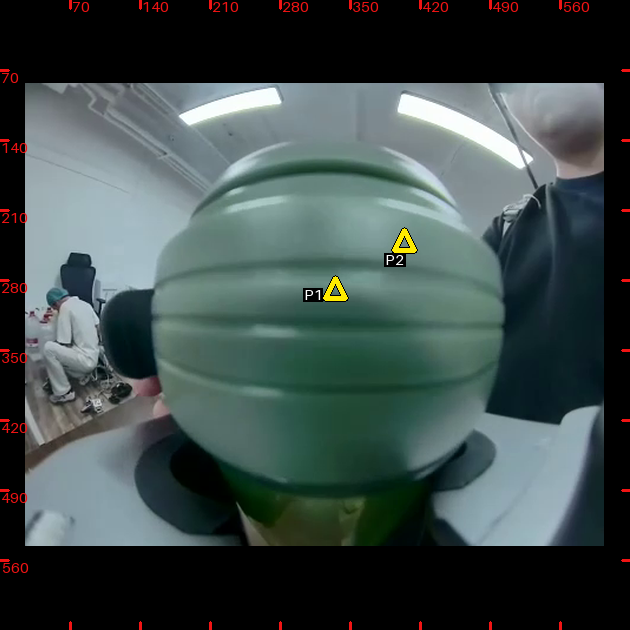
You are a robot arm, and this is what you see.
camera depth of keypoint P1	10.4 centimetres
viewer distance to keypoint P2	10.4 centimetres
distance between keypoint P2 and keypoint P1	5.7 centimetres
